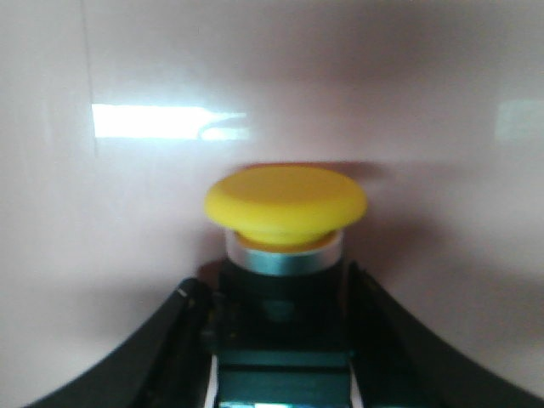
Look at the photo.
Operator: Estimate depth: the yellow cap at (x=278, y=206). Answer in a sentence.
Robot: From the viewpoint of this photo, the yellow cap at (x=278, y=206) is 9.5 cm away.
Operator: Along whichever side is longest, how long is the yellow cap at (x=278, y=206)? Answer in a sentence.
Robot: Tip to tip, the yellow cap at (x=278, y=206) measures about 4.1 cm.
